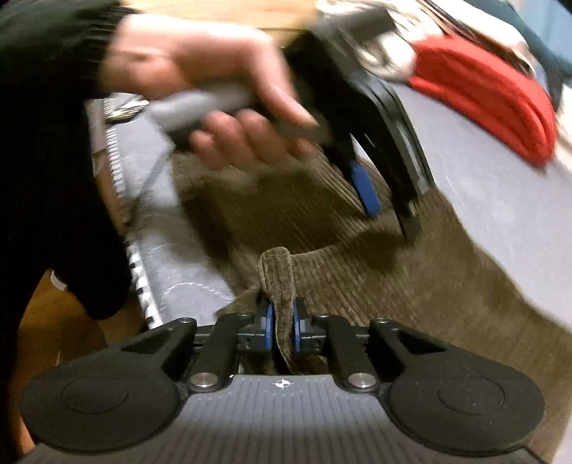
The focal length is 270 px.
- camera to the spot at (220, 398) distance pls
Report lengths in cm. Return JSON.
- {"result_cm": 5.2}
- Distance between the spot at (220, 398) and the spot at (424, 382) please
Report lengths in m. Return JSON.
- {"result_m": 0.049}
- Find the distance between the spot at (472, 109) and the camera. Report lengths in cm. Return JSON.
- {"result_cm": 64.1}
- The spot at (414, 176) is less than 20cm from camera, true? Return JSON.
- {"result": true}
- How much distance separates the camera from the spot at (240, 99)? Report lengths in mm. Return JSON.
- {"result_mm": 164}
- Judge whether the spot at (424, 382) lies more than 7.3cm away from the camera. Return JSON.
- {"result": false}
